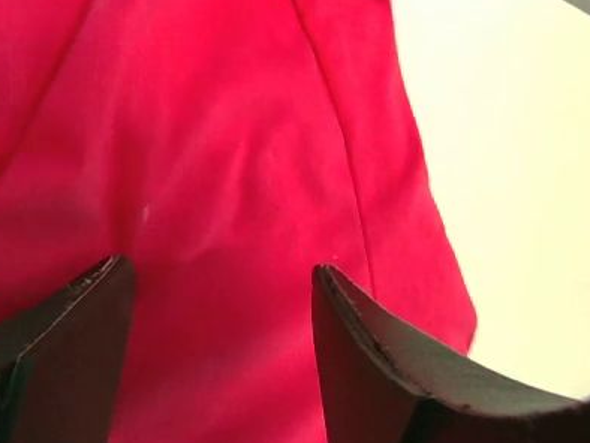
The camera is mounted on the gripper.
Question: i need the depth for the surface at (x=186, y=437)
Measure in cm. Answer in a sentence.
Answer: The image puts the surface at (x=186, y=437) at a depth of 16.3 centimeters.

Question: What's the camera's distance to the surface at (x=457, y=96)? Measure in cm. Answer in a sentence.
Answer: Measured from the camera, the surface at (x=457, y=96) is 27.4 centimeters away.

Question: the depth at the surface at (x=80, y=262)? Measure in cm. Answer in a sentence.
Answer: From the lens, the surface at (x=80, y=262) is about 13.7 centimeters away.

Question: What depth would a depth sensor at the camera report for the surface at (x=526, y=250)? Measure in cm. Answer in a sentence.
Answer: The surface at (x=526, y=250) has a depth from the camera of 33.1 centimeters.

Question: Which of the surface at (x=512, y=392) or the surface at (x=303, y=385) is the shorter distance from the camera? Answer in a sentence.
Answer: Between the surface at (x=512, y=392) and the surface at (x=303, y=385), the one that comes first in depth is the surface at (x=512, y=392).

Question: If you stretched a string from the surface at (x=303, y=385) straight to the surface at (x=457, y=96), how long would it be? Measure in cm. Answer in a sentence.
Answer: The actual distance between the surface at (x=303, y=385) and the surface at (x=457, y=96) is close to 15.5 centimeters.

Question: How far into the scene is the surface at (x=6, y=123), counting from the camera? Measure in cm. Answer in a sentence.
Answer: From the viewpoint of this photo, the surface at (x=6, y=123) is 12.9 centimeters away.

